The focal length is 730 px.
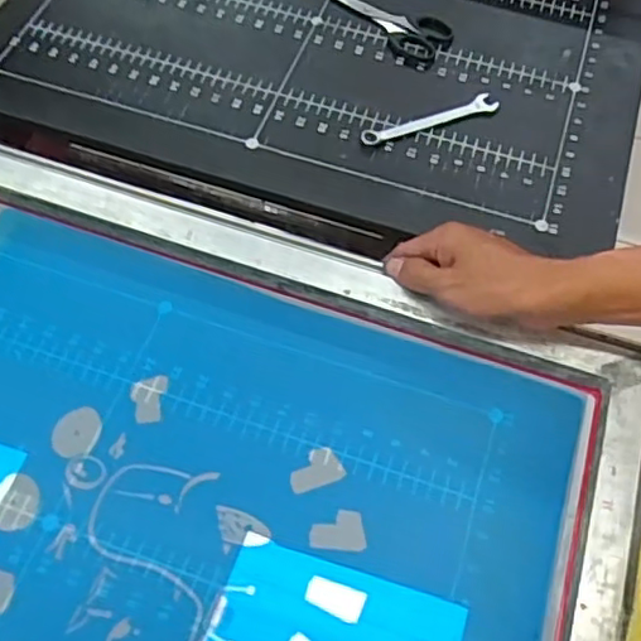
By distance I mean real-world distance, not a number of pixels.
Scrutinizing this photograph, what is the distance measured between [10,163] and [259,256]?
216 mm

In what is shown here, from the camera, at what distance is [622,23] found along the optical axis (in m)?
0.678

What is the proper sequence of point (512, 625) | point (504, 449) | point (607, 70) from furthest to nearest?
point (607, 70) → point (504, 449) → point (512, 625)

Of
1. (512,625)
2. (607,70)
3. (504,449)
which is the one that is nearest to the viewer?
(512,625)

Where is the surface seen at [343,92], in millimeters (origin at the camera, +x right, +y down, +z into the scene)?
(21, -205, 640)

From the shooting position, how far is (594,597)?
16.89 inches

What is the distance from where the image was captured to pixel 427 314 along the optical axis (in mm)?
512

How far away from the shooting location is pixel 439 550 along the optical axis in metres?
0.468

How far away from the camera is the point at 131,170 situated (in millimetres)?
625

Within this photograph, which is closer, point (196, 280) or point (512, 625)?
point (512, 625)

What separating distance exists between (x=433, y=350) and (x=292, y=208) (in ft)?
0.557

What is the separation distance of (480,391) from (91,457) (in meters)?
0.266

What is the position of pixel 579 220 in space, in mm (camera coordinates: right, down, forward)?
(210, -81, 573)

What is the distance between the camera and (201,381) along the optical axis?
52.1 cm

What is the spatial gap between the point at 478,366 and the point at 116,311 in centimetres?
26.6

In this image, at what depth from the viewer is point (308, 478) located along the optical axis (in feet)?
1.606

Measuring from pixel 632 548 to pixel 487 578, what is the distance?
0.090 meters

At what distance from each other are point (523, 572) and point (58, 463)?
305mm

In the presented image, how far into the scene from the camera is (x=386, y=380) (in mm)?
517

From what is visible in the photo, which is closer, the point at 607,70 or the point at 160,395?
the point at 160,395

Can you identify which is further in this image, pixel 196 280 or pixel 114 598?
pixel 196 280

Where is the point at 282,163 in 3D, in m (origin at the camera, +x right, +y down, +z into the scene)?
(-0.032, -0.133, 0.607)

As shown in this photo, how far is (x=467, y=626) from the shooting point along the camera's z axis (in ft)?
1.477
